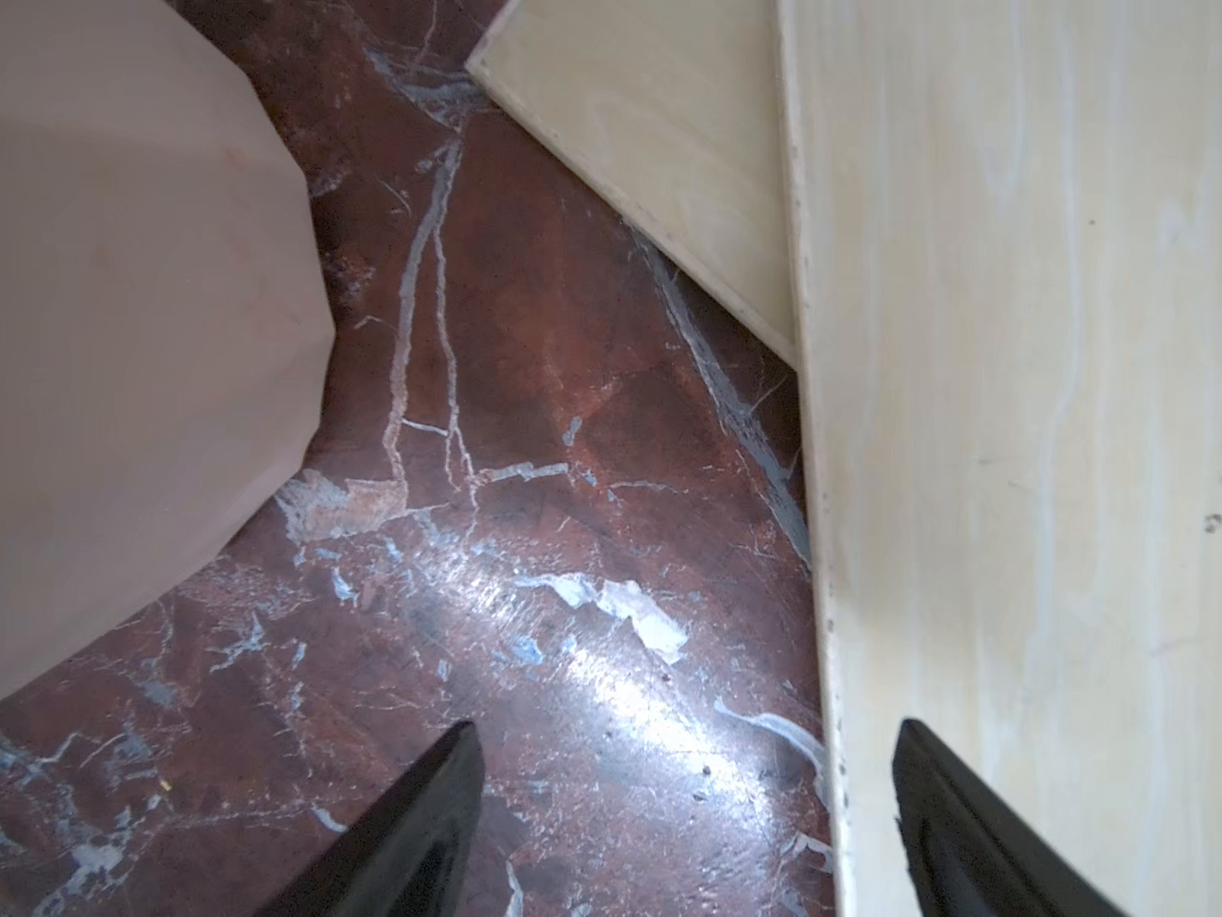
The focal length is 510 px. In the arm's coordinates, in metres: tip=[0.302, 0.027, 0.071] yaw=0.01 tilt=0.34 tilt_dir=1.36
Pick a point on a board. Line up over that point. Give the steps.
Board: pixel (641, 84)
Where the gripper would land: (671, 604)
Error right in the picture ≈ -0.007 m
Error up in the picture ≈ 0.135 m
Picture right, in the arm's axes = (cos(yaw), sin(yaw)) = (cos(0.01), sin(0.01)) = (1.000, 0.010)
Picture up, in the arm's axes = (-sin(yaw), cos(yaw)) = (-0.010, 1.000)
Move = error right × picture right + error up × picture up = -0.007 × (1.000, 0.010) + 0.135 × (-0.010, 1.000) = (-0.008, 0.135) m
New position = tip + move = (0.302, 0.027) + (-0.008, 0.135) = (0.294, 0.162) m
Distance to move = √((-0.008)² + 0.135²) = 0.135 m
Lined up before moving (within 0.02 m)? 0.135 ≥ 0.02, so no
